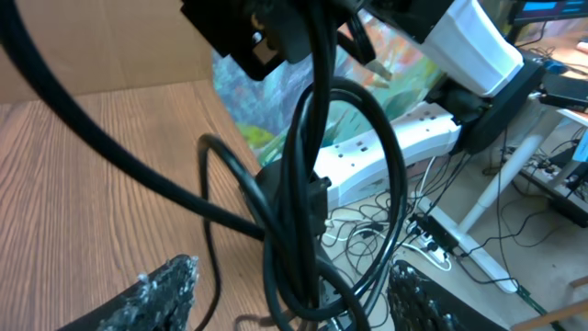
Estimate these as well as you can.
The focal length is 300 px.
**Question:** How much farther off is the spot at pixel x=524, y=275 than the spot at pixel x=43, y=159? Answer in a sentence.
**Answer:** The spot at pixel x=524, y=275 is more remote from the camera than the spot at pixel x=43, y=159 by 96.5cm.

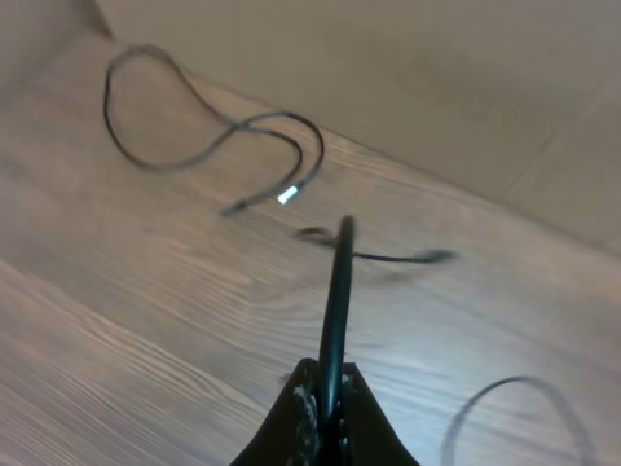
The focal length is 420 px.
**Question:** How much farther off is the spot at pixel x=96, y=97 than the spot at pixel x=126, y=416? Answer in a sentence.
**Answer:** The spot at pixel x=96, y=97 is more remote from the camera than the spot at pixel x=126, y=416 by 18.8cm.

